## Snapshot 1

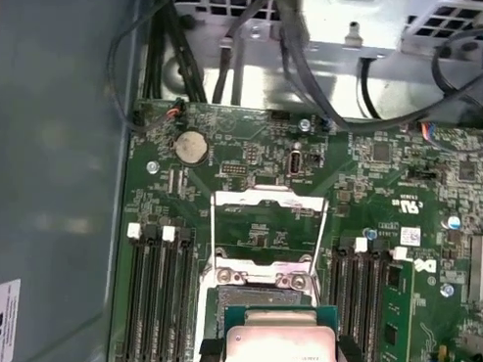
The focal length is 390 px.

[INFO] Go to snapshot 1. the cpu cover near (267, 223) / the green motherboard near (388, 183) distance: 8.3 cm
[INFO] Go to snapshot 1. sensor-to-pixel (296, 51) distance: 18.9 cm
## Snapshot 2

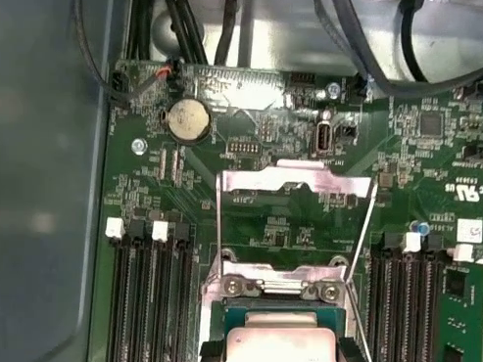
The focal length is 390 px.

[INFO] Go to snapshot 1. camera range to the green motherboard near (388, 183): 24.9 cm
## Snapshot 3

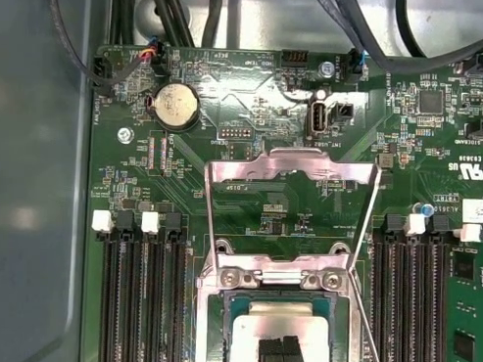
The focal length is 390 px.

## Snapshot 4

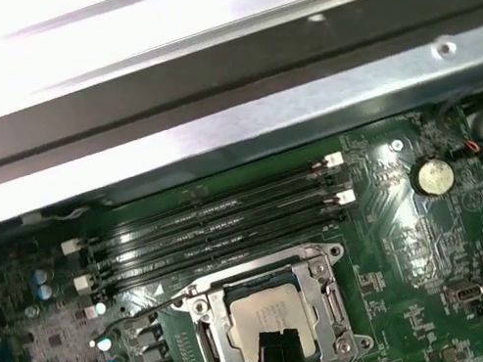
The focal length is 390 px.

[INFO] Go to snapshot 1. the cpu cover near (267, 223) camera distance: 24.6 cm
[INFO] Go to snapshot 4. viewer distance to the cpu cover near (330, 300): 21.1 cm
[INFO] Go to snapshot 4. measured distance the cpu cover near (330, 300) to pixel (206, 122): 16.7 cm
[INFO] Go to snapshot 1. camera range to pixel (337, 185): 24.9 cm
